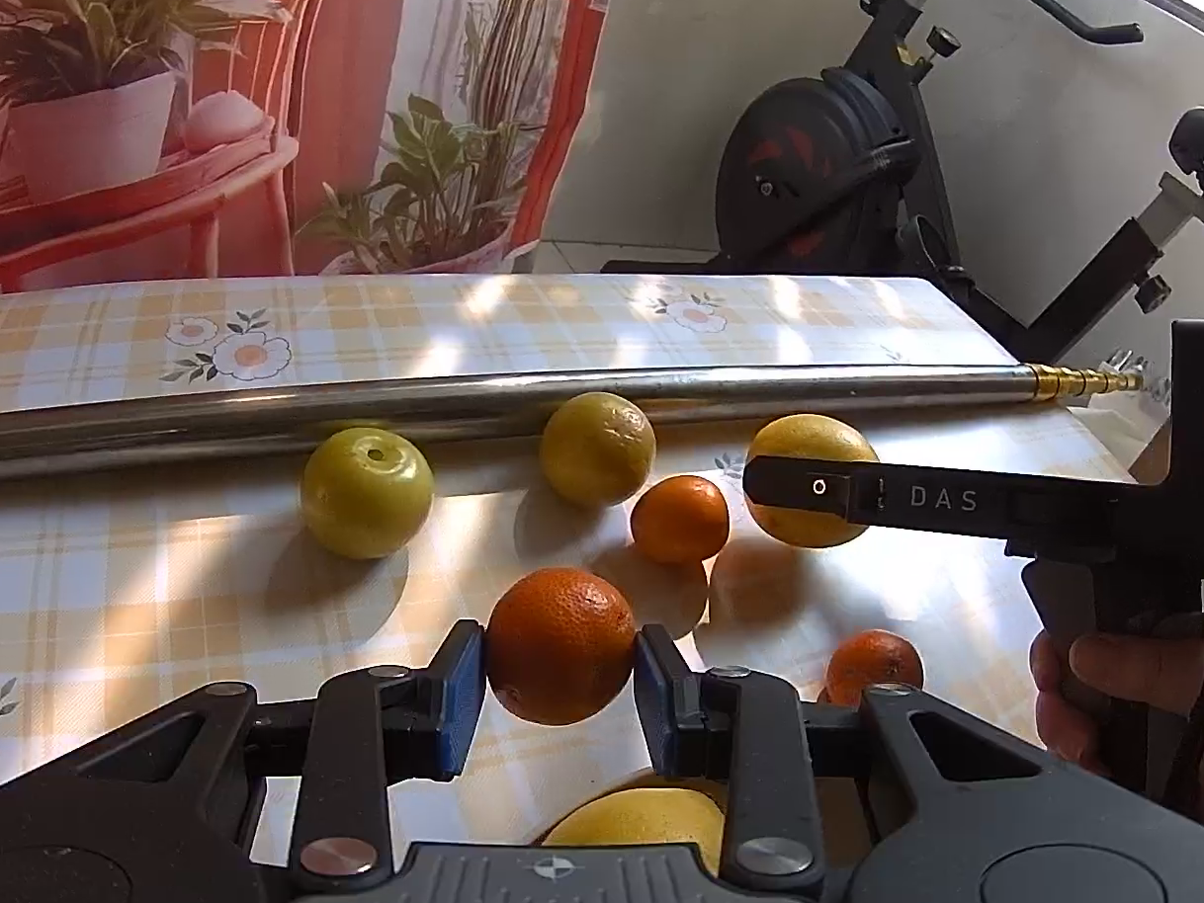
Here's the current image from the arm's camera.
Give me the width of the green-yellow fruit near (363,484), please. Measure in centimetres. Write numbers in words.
five centimetres

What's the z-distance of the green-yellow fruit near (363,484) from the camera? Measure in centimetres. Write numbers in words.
twenty-four centimetres

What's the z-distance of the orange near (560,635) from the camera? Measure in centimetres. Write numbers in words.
thirteen centimetres

